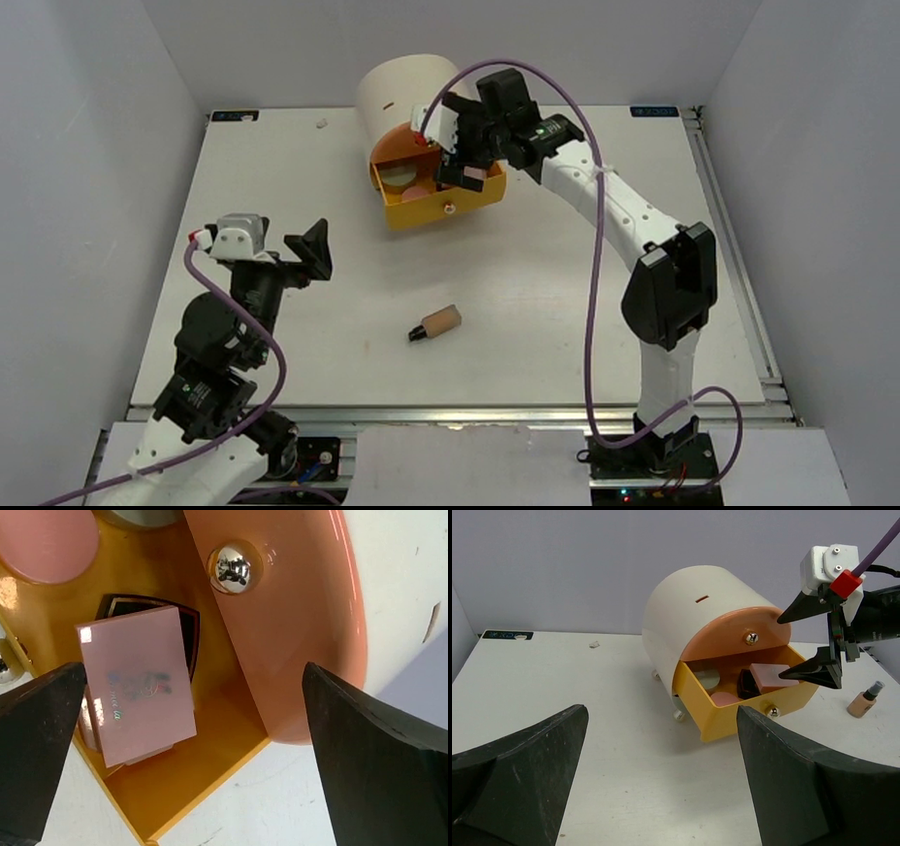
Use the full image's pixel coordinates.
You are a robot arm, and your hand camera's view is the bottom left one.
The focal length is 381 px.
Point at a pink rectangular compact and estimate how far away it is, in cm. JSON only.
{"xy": [138, 684], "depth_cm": 20.0}
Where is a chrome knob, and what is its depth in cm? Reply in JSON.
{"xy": [235, 567], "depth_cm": 15.0}
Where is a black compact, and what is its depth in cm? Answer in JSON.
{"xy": [190, 623], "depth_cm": 25.0}
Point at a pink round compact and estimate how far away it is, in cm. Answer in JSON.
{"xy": [45, 534], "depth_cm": 20.1}
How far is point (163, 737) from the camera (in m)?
0.213
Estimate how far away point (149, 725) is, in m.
0.207
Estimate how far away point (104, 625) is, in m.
0.182
